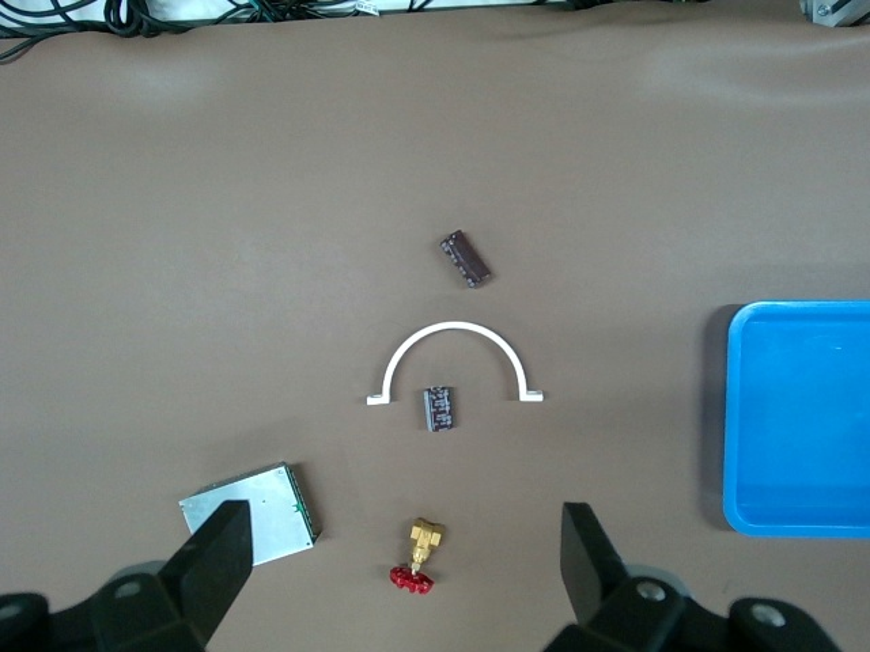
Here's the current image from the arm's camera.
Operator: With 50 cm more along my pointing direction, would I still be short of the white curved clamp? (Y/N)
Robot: N
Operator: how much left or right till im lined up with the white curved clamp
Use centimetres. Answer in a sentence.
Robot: The side offset from the fingertips to the white curved clamp works out to 11 cm right.
